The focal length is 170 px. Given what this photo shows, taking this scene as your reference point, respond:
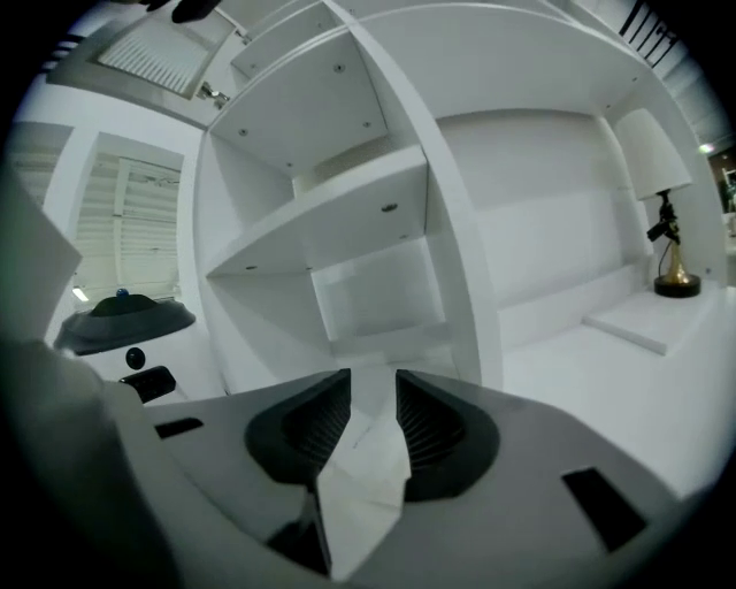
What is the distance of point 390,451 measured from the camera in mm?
178

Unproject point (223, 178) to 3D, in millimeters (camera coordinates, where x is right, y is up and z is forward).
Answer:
(-232, 177, 198)

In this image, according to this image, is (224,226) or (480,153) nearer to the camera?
(224,226)

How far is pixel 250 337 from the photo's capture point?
21.2cm

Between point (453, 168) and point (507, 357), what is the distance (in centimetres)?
32.5

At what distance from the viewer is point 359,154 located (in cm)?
34.0

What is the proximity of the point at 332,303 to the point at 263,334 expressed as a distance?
0.197 meters

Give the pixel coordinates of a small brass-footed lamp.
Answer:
[673, 247]

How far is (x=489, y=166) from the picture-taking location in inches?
10.92

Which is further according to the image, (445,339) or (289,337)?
(445,339)

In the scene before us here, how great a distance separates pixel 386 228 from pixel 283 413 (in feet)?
0.699

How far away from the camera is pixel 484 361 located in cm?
9.8

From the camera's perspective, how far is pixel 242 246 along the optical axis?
14.2 cm

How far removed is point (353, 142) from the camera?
31.2 cm

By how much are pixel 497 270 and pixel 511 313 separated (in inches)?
3.47

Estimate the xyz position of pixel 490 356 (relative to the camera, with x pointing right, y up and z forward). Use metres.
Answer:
(0.079, -0.043, 0.097)

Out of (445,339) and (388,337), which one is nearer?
(445,339)

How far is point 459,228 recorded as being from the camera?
0.302 ft
